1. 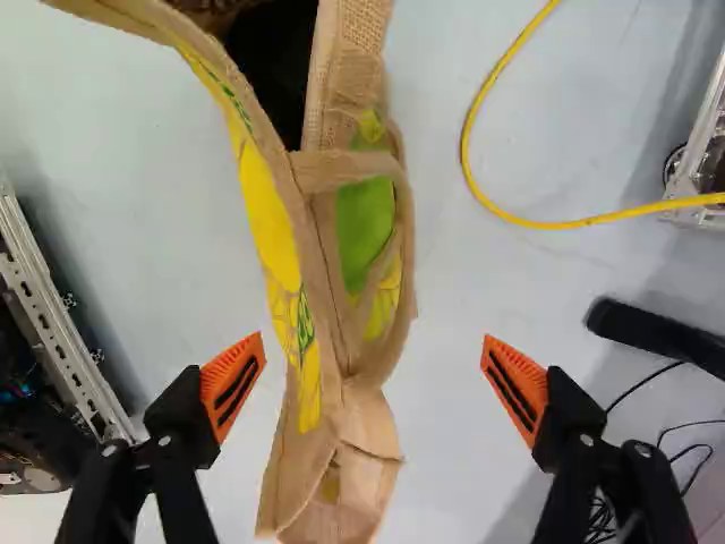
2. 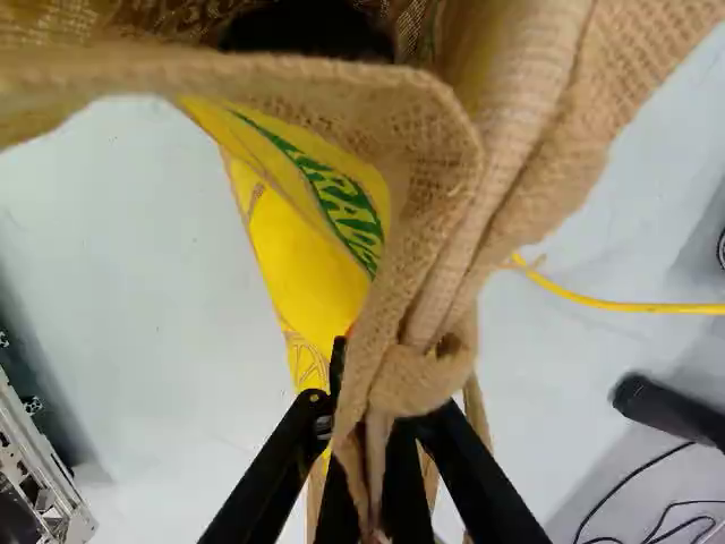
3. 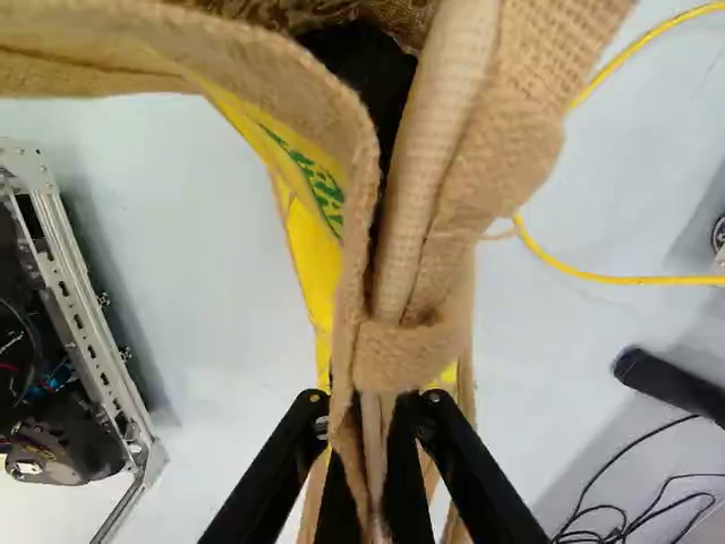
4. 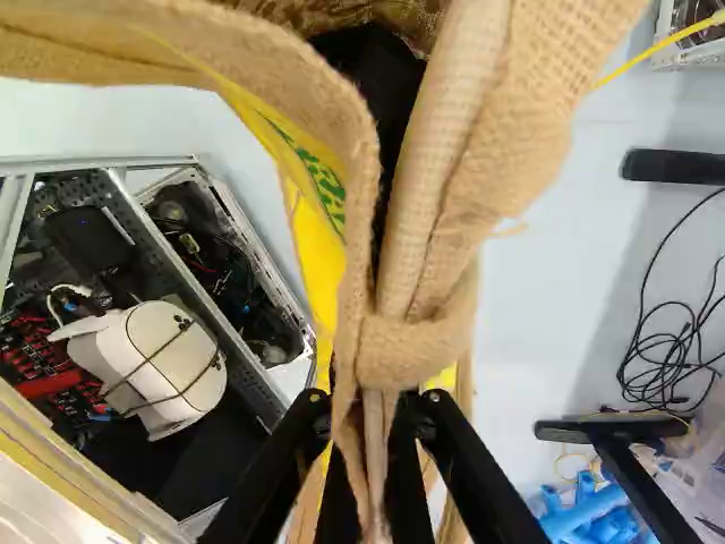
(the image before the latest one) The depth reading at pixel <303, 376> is 50.4 centimeters.
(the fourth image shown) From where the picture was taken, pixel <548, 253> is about 71.0 centimeters away.
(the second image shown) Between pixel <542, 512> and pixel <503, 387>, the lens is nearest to pixel <503, 387>.
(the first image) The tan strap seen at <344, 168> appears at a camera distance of 14.2 centimeters.
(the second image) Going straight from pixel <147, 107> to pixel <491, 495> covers 40.7 centimeters.
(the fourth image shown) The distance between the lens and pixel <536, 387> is 89.9 centimeters.
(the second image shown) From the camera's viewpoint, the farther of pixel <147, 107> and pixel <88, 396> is pixel <88, 396>.
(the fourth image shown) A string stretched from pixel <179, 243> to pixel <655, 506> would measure 137.2 centimeters.
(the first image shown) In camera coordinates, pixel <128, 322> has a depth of 45.8 centimeters.
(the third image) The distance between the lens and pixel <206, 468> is 59.6 centimeters.
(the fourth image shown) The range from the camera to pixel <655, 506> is 69.9 centimeters.
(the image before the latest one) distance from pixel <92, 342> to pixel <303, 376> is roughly 31.8 centimeters
